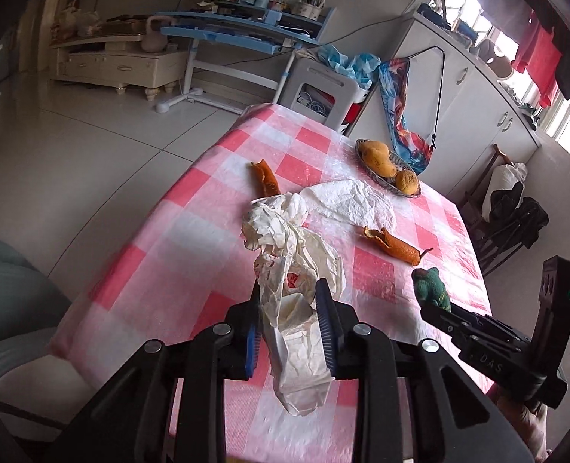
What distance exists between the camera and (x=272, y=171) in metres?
0.242

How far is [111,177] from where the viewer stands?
2.145 feet

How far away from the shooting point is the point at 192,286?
5.85 inches

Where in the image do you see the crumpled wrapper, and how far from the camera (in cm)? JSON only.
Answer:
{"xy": [300, 268], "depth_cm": 12.4}

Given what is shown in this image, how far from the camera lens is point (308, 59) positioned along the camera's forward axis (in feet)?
2.853

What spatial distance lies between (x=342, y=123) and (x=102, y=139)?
1.168m

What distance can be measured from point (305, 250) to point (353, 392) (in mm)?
116

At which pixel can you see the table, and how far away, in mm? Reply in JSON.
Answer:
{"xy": [177, 246], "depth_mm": 162}

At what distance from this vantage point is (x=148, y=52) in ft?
2.721

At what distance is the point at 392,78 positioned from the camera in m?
0.818

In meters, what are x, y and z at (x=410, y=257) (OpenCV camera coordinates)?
(0.148, 0.032, 0.241)

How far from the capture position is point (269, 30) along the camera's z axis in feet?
2.062

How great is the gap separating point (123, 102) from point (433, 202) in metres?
1.548

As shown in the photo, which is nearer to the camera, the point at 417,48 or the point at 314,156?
the point at 314,156

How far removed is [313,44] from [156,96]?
3.190ft

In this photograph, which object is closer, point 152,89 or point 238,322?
point 238,322

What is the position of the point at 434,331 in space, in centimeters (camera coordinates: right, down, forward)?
(16.4, 11.2, 19.8)

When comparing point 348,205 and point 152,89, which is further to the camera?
point 152,89

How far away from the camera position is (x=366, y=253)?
236 mm
